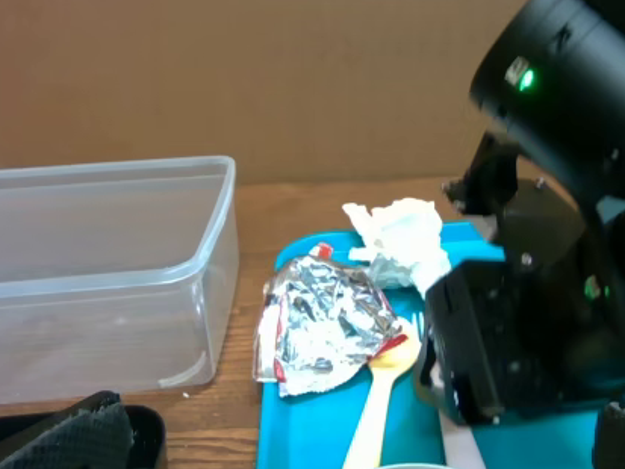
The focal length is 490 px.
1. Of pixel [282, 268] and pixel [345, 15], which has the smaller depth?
pixel [282, 268]
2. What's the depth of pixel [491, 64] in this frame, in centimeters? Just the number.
15.6
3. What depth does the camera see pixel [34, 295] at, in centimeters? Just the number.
27.3
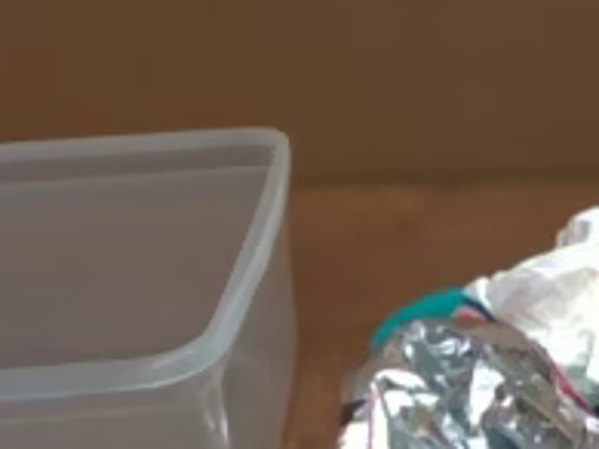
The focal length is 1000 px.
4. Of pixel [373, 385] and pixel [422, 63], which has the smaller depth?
pixel [373, 385]
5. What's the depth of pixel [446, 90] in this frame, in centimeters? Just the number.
60.2
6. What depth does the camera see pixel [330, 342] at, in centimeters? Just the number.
46.8
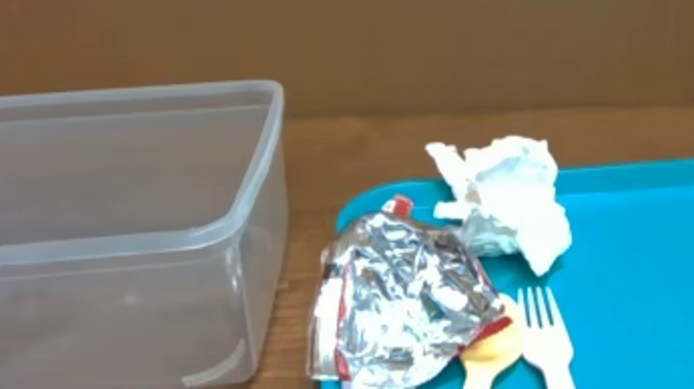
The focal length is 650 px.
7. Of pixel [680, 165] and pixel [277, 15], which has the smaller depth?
pixel [680, 165]
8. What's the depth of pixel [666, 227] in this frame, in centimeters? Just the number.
40.2
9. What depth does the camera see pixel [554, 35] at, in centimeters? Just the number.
56.6
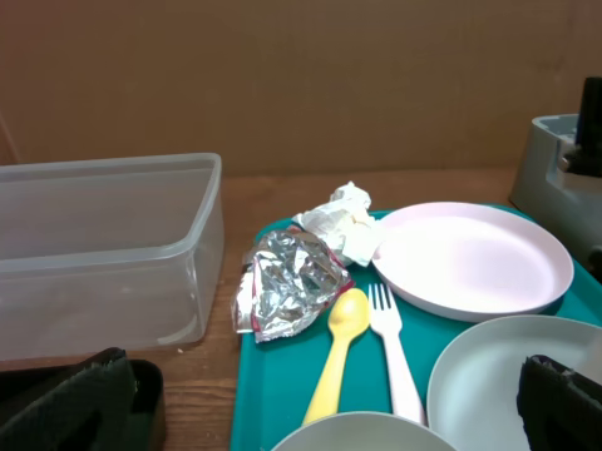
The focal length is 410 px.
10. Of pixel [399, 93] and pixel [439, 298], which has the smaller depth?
pixel [439, 298]
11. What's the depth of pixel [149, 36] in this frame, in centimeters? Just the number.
54.0
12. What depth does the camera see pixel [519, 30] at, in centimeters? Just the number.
50.9
